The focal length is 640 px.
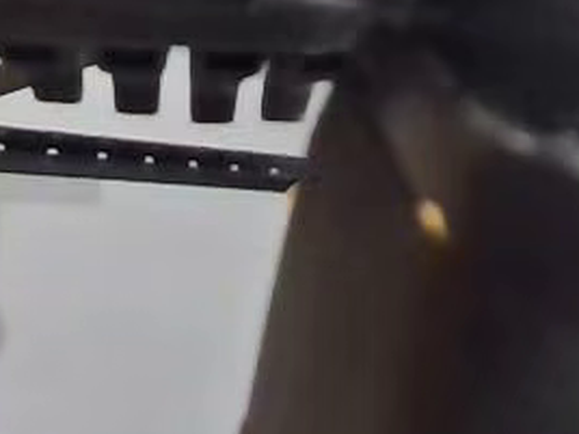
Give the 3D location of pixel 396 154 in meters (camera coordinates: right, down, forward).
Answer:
(0.009, -0.005, 0.056)

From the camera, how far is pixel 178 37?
7.1cm

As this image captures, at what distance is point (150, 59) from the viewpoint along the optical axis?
97 mm

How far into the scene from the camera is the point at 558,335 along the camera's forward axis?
52 mm

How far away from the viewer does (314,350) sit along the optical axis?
6.5 centimetres

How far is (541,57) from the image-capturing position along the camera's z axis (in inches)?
2.20

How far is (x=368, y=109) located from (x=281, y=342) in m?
0.026

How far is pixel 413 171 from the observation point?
0.055 m

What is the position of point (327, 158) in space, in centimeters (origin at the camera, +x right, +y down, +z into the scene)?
(0.4, -0.6, 6.4)

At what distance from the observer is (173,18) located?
0.207 feet

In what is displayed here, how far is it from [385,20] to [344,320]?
28 millimetres

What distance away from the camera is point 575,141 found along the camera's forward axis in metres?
0.051

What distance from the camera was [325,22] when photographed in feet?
0.205

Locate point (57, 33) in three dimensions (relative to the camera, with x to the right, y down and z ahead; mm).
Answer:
(-26, -21, 69)
